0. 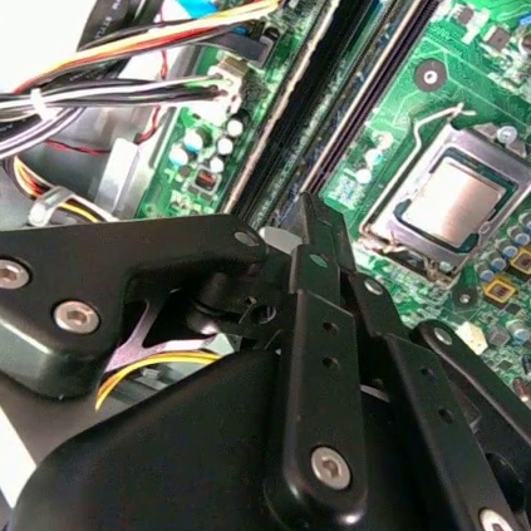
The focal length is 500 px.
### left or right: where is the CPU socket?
right

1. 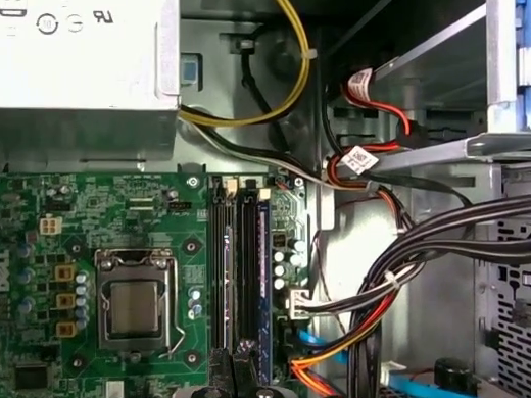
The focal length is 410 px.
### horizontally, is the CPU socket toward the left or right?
left

